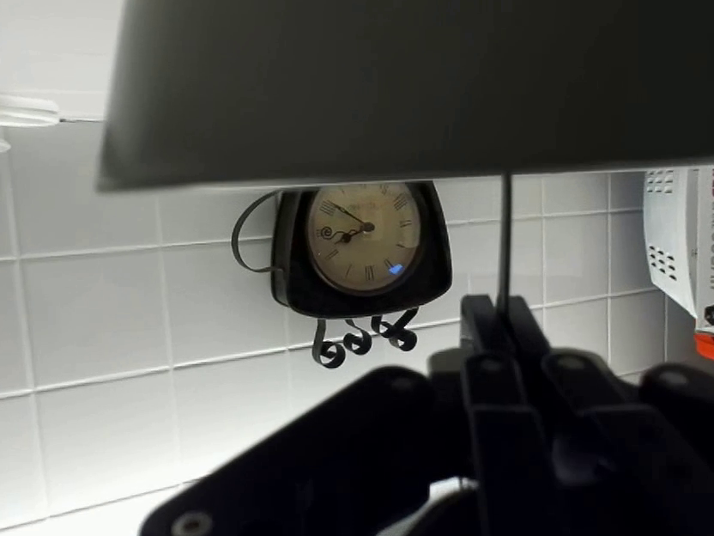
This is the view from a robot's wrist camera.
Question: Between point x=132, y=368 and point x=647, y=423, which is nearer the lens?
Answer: point x=647, y=423

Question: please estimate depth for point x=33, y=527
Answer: 55.2cm

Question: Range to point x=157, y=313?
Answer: 57.6cm

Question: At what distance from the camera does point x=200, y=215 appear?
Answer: 58.2cm

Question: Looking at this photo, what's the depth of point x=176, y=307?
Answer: 58.2cm

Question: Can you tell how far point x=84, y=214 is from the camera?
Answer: 54.5cm

